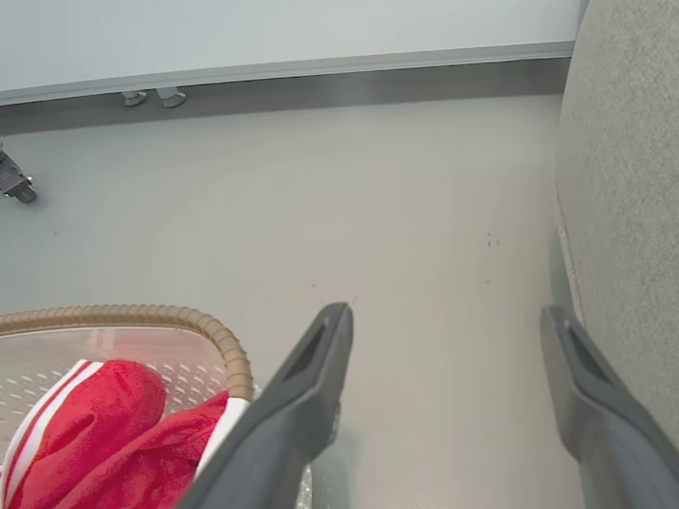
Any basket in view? Yes.
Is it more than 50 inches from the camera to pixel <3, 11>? No.
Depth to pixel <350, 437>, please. Roughly 15.0 inches from the viewpoint.
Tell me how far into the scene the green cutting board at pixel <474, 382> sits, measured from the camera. I can't find the green cutting board in this picture.
